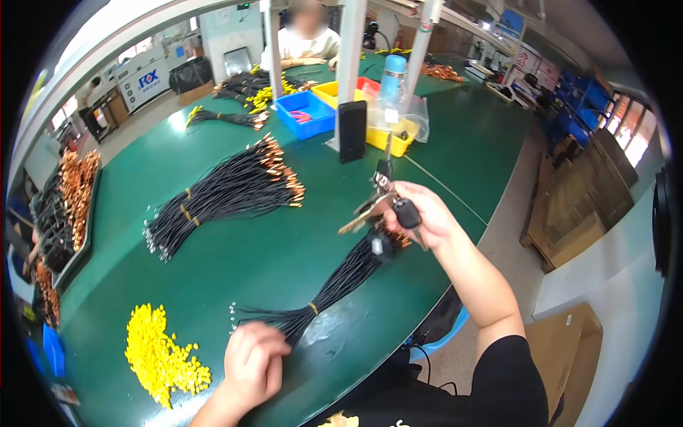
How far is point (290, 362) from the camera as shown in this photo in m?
0.312

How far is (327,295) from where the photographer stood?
359 millimetres

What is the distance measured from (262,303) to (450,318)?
579mm

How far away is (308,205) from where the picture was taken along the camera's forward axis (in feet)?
1.591

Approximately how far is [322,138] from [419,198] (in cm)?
43.6

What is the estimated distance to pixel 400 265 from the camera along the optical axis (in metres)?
0.416

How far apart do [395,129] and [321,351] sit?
58.6 centimetres

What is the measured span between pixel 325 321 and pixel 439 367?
101.5cm

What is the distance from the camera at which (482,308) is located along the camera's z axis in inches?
10.91

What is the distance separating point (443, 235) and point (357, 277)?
17.9 centimetres

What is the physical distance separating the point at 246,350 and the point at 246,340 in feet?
0.037

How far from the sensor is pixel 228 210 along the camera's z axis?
0.462 metres

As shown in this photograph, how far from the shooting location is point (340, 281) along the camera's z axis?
0.371 metres

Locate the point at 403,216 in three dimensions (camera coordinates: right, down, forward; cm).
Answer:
(8.5, -0.8, 27.5)

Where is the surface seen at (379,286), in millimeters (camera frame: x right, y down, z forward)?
(77, 121, 394)

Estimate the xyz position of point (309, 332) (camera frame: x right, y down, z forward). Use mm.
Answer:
(-50, 190, 339)

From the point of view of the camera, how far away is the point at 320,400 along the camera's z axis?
27.3cm

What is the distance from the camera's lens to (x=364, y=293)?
38.6cm
